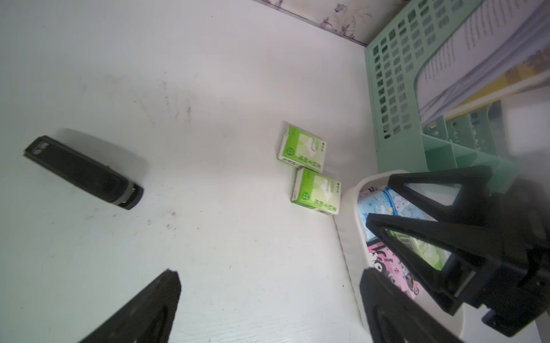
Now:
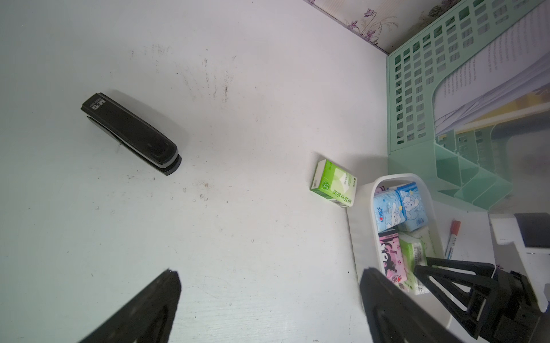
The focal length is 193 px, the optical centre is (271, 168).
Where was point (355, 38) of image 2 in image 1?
[330, 36]
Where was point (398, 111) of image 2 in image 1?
[381, 103]
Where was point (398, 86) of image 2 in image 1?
[379, 77]
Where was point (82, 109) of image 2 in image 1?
[26, 155]
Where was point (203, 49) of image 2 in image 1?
[161, 72]
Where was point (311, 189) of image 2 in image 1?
[292, 200]
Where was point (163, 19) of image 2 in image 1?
[116, 49]
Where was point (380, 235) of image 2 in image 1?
[369, 244]
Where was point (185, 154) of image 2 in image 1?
[146, 184]
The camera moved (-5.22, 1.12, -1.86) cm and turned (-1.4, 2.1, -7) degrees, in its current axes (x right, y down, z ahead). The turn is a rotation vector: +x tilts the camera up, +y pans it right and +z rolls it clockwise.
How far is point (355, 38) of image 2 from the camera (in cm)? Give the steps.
In image 1: (330, 36)
Lens distortion: small, but non-square pixels can throw off triangulation
Estimated depth ~ 46.5 cm
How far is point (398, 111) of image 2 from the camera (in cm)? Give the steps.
In image 1: (381, 103)
Lens distortion: small
Without the rotation = (381, 103) rotated by (1.4, -2.1, 7) degrees = (380, 112)
Shift in x = 380 - 398 = -18 px
Pixels from centre = 380 - 271 = 109 px
Depth = (focal length * move right - pixels from centre * move ahead) / shift = (193 * (-5.22) - 109 * (-1.86)) / (-18) = (-1007.46 - (-202.74)) / (-18) = -804.72 / (-18) = 44.7 cm
